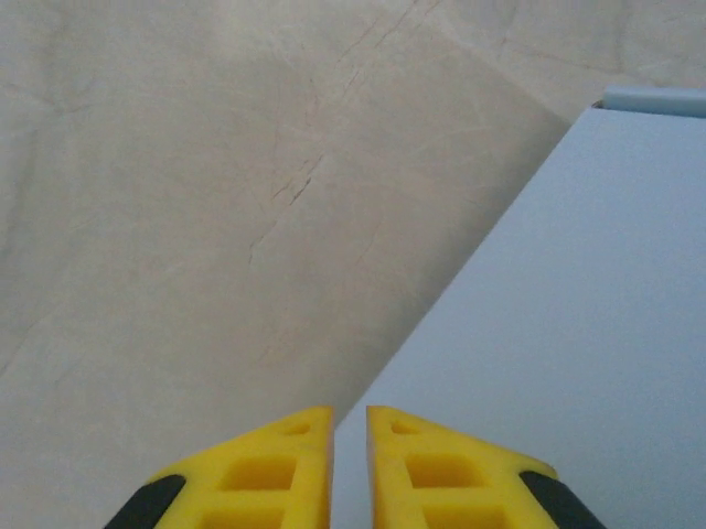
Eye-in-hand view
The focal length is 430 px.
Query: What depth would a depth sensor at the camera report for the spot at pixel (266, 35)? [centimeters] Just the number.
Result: 12.7
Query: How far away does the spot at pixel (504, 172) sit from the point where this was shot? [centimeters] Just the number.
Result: 13.9
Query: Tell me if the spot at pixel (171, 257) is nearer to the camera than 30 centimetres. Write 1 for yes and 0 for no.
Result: 1
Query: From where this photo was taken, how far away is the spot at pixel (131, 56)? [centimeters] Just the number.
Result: 12.3
